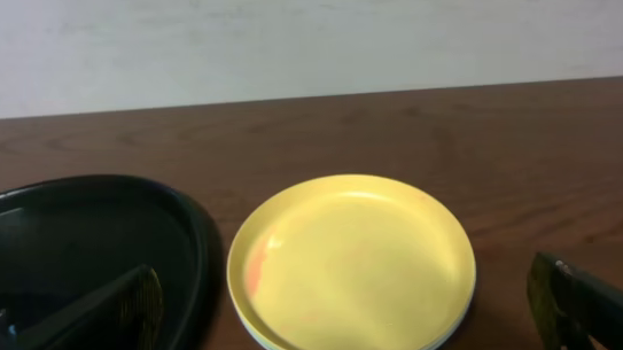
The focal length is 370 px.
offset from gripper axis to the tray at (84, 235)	246 mm left, 152 mm down.
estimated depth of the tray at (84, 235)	363 mm.
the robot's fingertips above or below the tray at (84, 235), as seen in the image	Below.
